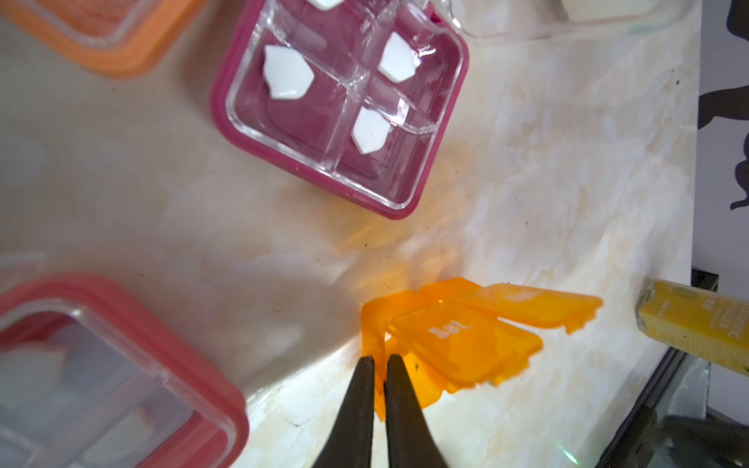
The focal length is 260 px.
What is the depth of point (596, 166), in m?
0.18
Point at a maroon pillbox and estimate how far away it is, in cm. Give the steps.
Location: (340, 102)
Opposite edges: (231, 41), (446, 124)
Apparent span = sqrt((446 - 231)^2 + (124 - 41)^2) = 230 px
True span: about 7.2 cm
Depth = focal length * true span / apparent span = 260 * 7.2 / 230 = 8.1 cm
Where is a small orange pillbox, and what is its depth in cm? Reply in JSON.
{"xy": [458, 344], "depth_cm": 8.3}
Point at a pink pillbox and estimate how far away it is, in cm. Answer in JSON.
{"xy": [102, 373], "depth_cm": 7.1}
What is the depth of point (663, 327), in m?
0.24
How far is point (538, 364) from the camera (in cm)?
18.4
